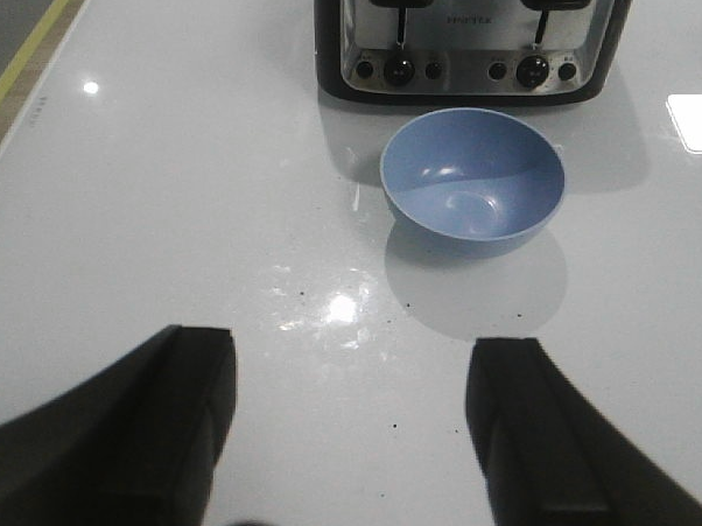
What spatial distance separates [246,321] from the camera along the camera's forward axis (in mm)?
412

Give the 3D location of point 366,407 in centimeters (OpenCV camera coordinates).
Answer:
(1.0, 9.3, 37.2)

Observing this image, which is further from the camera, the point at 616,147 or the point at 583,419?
the point at 616,147

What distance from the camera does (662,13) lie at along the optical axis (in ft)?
2.029

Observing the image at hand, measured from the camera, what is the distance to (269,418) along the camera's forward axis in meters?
0.370

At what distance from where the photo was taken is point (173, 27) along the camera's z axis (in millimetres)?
632

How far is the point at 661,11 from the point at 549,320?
1.431 ft

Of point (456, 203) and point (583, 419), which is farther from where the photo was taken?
point (456, 203)

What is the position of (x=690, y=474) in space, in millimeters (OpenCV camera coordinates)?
(201, 124, 342)

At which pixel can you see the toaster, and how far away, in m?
(471, 40), 0.477 m

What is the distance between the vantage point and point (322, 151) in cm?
51.2

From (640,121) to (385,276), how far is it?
29.2 cm

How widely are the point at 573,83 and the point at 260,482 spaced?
1.333 feet

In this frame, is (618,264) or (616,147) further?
(616,147)

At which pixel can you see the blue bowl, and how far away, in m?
(474, 182), 0.475 m

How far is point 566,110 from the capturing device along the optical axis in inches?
20.96

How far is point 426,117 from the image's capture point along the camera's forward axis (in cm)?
44.7

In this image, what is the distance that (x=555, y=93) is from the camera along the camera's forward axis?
50.0cm

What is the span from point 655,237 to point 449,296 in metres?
0.172
